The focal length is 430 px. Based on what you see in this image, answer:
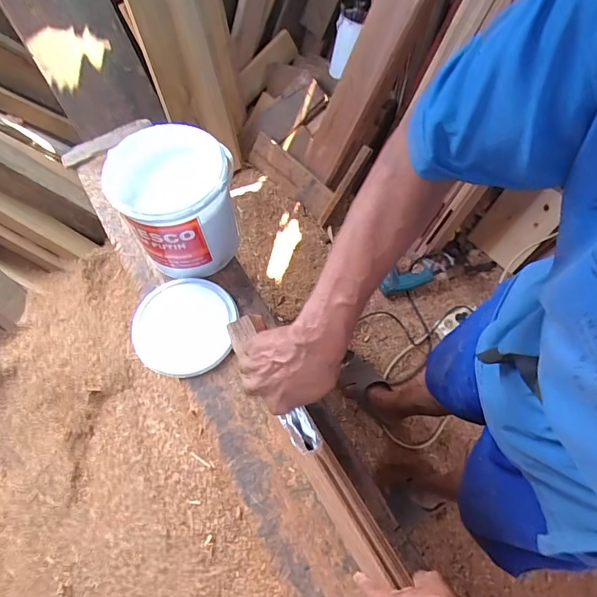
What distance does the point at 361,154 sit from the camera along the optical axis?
1.283m

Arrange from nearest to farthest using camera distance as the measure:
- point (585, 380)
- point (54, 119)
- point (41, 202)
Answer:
point (585, 380) → point (41, 202) → point (54, 119)

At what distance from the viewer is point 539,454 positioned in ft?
1.539

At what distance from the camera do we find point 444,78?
0.344m

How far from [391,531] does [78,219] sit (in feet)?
3.733

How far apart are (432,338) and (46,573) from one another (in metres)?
1.064

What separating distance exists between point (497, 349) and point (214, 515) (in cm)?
53.8

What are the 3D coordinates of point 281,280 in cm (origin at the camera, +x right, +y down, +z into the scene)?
(-5.3, -5.9, 137.6)

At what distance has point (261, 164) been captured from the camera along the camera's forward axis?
1.495 metres

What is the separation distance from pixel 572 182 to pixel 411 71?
122.7 cm

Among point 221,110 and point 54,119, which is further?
point 221,110

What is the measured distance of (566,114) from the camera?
0.851 ft

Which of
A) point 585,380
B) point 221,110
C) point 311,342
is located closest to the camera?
point 585,380

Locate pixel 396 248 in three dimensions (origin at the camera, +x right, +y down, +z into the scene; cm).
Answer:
(9.1, -4.6, 40.0)

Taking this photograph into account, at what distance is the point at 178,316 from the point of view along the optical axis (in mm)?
743

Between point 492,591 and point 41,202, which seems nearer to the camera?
point 492,591

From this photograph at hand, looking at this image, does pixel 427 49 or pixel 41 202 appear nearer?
pixel 41 202

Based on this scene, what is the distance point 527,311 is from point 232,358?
1.426 ft

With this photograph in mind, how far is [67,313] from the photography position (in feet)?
3.535

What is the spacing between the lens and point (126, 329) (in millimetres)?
1020

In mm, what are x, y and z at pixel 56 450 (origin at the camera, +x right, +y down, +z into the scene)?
(-479, 301, 849)

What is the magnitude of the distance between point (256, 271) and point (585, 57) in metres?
1.164

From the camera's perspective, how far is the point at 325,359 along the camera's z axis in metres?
0.438
